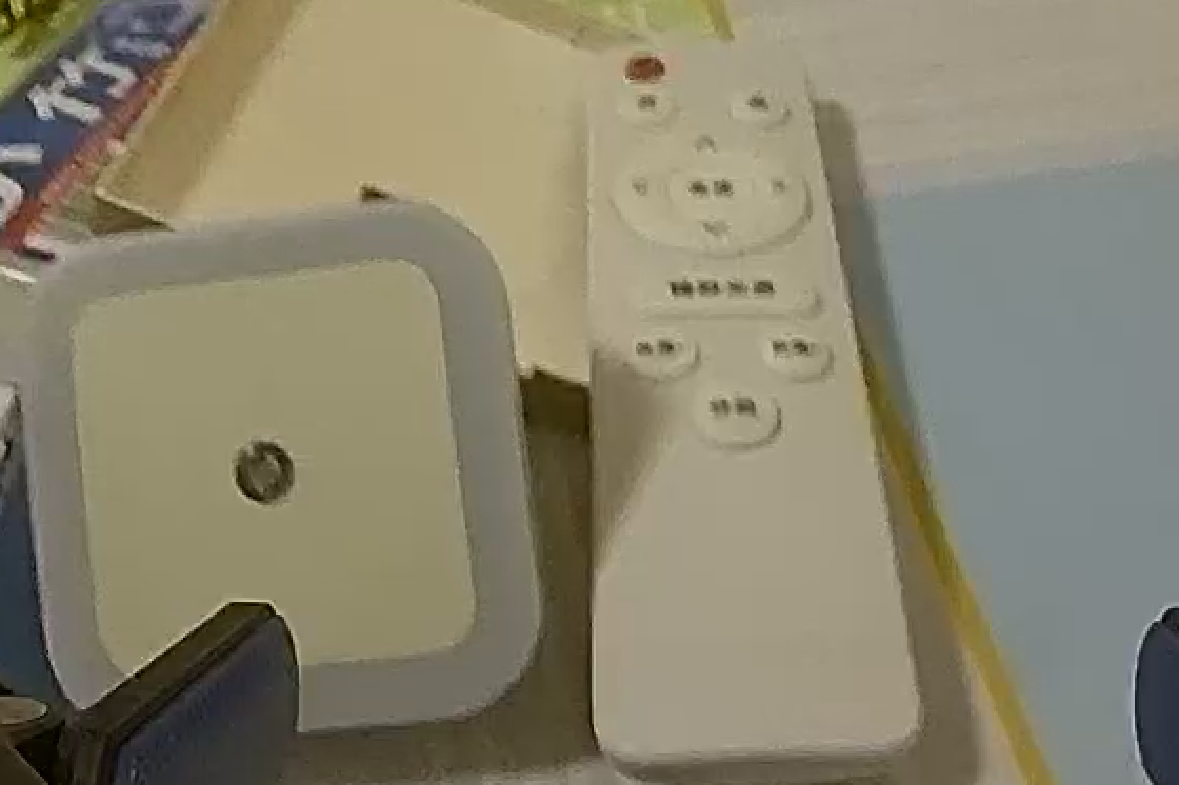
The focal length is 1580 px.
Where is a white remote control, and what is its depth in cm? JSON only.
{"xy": [750, 615], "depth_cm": 19.8}
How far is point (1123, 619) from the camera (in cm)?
21.3
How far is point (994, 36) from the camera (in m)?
0.317
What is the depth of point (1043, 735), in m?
0.200
